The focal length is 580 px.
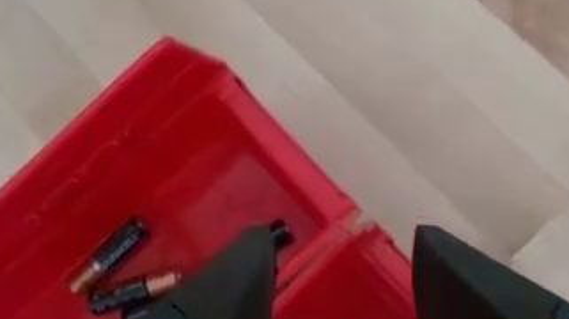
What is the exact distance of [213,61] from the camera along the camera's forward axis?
264mm

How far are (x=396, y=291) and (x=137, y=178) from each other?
13.7 centimetres

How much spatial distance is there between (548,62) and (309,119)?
5.28 inches

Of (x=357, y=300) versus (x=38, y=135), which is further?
(x=38, y=135)

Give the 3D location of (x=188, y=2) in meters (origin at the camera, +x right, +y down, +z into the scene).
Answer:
(-0.056, -0.093, 0.341)

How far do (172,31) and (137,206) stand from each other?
0.105 metres

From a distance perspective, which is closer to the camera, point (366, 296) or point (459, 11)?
point (366, 296)

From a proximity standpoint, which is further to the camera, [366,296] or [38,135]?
[38,135]

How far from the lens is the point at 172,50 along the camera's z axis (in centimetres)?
23.2

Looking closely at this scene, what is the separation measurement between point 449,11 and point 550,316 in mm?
279

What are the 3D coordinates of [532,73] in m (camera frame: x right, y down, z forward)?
(0.135, -0.047, 0.310)

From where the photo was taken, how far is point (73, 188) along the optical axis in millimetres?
255

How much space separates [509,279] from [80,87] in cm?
30.5

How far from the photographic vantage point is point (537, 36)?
12.35 inches

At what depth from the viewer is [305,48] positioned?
1.075ft

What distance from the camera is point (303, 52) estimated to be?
0.328 m

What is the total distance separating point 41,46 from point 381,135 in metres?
0.209

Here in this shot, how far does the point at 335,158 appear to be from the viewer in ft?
1.031

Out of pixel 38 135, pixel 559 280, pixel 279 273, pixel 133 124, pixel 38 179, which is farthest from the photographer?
pixel 38 135

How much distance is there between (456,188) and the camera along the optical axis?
0.996 feet

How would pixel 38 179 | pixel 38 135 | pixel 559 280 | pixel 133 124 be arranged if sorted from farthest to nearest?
pixel 38 135, pixel 559 280, pixel 133 124, pixel 38 179

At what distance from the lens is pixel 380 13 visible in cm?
32.7

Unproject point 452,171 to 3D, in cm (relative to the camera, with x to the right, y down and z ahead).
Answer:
(9.0, 0.6, 30.6)
